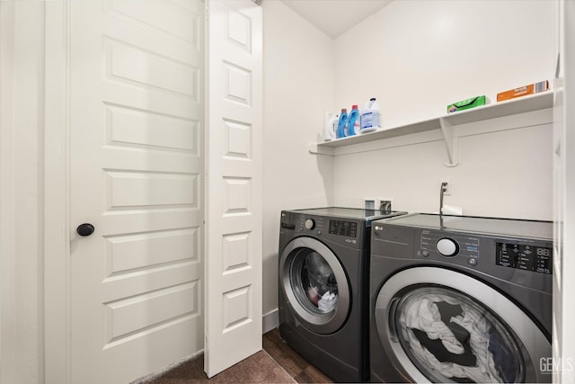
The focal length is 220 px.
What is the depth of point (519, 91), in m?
1.102
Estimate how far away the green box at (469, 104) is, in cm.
126.5
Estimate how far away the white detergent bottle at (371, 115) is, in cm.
165.0
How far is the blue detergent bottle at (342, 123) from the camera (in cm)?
186.7
